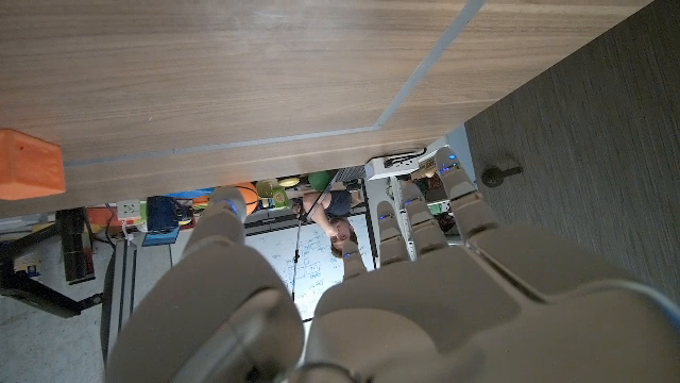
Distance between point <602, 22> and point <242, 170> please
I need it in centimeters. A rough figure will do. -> Roughly 60 centimeters.
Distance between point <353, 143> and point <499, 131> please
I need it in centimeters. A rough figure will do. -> Roughly 104 centimeters.
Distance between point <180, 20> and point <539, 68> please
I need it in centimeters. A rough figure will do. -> Roughly 44 centimeters.
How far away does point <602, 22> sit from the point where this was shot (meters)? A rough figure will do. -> Roughly 0.26 meters.
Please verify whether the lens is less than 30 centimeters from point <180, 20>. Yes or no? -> Yes.
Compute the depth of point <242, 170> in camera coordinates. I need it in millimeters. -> Roughly 536 millimeters.
